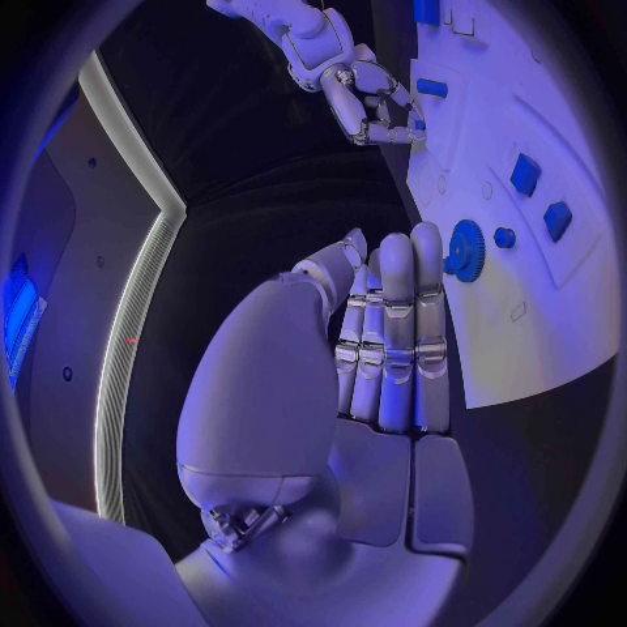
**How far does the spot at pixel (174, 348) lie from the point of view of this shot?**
Around 0.81 metres.

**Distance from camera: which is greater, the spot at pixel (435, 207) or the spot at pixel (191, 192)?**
The spot at pixel (191, 192).

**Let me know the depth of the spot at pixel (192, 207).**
Around 1.22 metres.

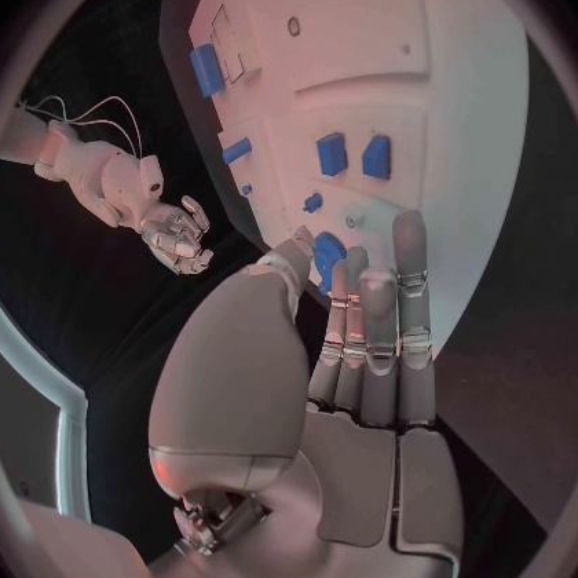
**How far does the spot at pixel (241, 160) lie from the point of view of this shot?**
Around 0.26 metres.

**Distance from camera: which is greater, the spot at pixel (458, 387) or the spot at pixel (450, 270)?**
The spot at pixel (458, 387).

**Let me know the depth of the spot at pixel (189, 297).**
Around 0.87 metres.

